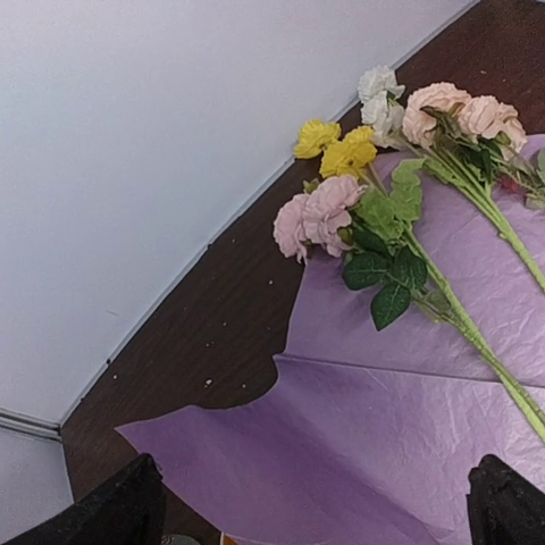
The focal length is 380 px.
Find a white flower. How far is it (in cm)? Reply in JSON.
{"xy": [376, 80], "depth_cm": 44.3}
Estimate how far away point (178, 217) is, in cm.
51.2
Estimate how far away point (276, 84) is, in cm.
46.7
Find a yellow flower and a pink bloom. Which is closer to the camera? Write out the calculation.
Yellow flower: pixel (318, 135), depth ≈ 46.8 cm
Pink bloom: pixel (291, 237), depth ≈ 38.9 cm
Depths: 38.9 < 46.8
Answer: pink bloom
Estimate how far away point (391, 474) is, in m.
0.28
